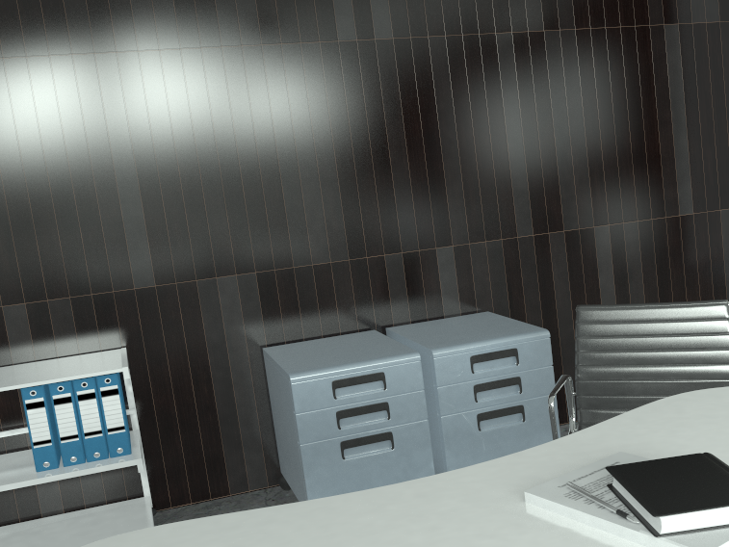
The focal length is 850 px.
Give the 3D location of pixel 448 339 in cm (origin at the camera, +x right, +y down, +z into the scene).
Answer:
(31, 25, 318)

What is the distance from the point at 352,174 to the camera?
3473 mm

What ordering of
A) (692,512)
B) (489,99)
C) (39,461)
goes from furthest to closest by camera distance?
(489,99) > (39,461) > (692,512)

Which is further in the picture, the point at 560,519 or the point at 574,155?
the point at 574,155

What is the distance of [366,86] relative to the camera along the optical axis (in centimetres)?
346

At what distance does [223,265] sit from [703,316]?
1.78 metres

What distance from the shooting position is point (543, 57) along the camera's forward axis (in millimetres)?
3675

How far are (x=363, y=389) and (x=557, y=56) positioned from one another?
175 cm

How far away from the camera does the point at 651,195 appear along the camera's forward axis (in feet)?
12.7

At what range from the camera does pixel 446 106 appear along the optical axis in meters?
3.56

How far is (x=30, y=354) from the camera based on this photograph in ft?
10.5

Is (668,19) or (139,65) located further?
(668,19)

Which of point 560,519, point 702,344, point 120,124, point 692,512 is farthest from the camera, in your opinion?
point 120,124

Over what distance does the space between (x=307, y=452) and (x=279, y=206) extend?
100 centimetres

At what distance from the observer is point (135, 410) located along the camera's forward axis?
10.8ft

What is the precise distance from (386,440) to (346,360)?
1.04ft

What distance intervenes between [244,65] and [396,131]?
664mm

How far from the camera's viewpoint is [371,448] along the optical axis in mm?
3028

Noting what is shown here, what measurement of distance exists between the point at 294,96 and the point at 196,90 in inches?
14.8

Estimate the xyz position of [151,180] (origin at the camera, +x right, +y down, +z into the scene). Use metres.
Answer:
(-0.80, -0.35, 3.26)

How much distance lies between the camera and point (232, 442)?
346cm

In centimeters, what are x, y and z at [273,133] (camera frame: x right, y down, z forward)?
(-35, -55, 337)
